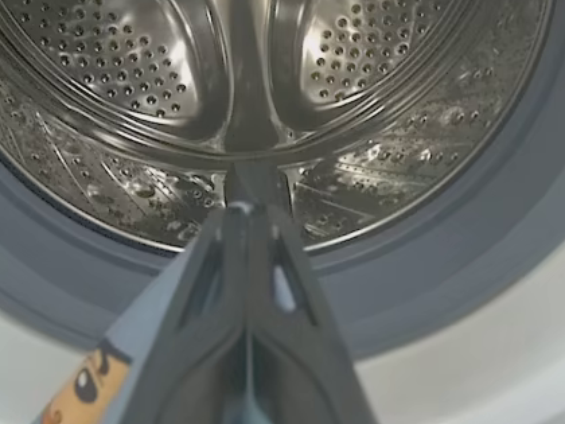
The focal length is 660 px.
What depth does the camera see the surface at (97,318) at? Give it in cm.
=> 31.2 centimetres
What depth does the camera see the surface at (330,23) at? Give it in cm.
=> 54.9 centimetres
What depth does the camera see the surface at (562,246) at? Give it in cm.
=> 31.9 centimetres
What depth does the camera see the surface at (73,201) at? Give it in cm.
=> 36.3 centimetres
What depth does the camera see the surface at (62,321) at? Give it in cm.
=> 30.9 centimetres
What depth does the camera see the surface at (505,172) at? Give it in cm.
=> 32.2 centimetres
